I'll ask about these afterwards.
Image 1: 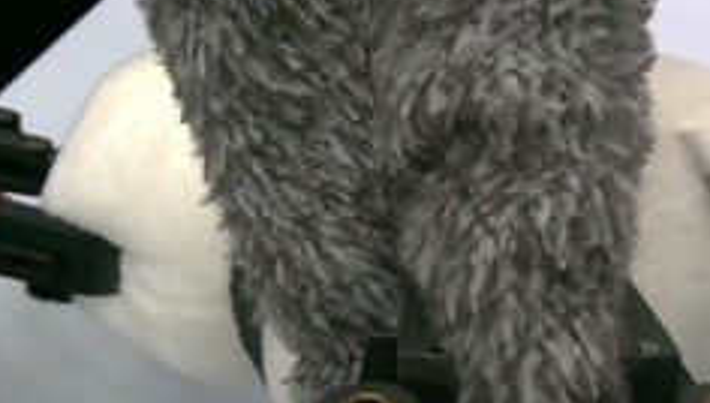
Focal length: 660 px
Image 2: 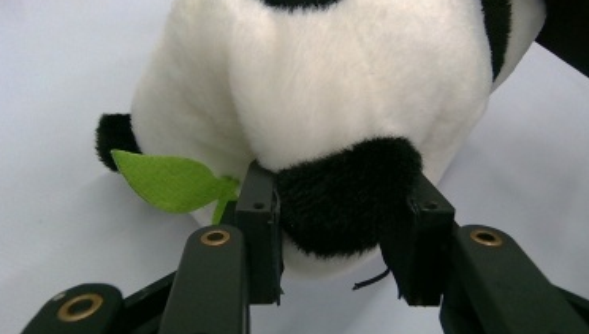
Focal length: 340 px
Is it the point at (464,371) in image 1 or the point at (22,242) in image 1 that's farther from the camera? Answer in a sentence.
The point at (22,242) in image 1 lies farther out.
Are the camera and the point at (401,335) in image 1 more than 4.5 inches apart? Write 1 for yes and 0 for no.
0
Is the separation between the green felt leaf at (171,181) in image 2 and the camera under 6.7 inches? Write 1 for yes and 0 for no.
1
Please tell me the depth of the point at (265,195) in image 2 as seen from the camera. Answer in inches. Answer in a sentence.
It's about 3.2 inches away.
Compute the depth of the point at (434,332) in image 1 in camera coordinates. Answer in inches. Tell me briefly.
Roughly 3.2 inches from the viewpoint.
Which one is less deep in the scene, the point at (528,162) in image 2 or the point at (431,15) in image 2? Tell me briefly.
The point at (431,15) in image 2, it seems.
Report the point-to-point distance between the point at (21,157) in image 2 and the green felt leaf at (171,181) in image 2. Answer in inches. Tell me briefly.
~3.8 inches
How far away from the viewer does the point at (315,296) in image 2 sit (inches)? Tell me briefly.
6.3 inches or so.
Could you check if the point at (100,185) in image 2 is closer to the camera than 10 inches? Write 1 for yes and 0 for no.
1
